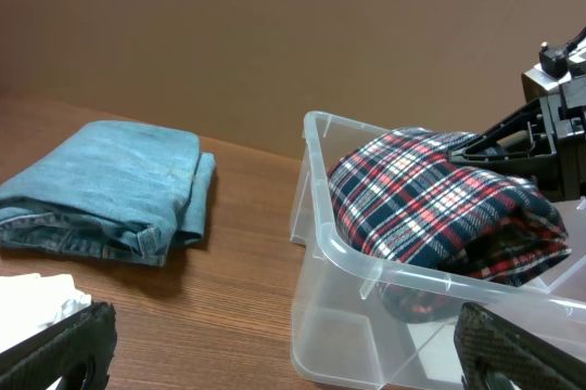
how far is the container located at 360,350 off the gripper line vertically in the hand cam
Measure in mm. Answer in a sentence. Answer: It's 136 millimeters down.
How far ahead, along the approach direction, is the container located at 360,350 from the gripper fingers in mm? Tell me briefly. Answer: 105 millimeters or so.
Which direction and how far sideways to align the fingertips with the plaid cloth located at 445,217 in mm? Tell me briefly. Answer: 108 millimeters to the right.
How far in front of the tool tip does the plaid cloth located at 445,217 sit along the gripper's pointing direction, ignoring sideways offset in mm? Tell me briefly. Answer: Estimated 140 millimeters.
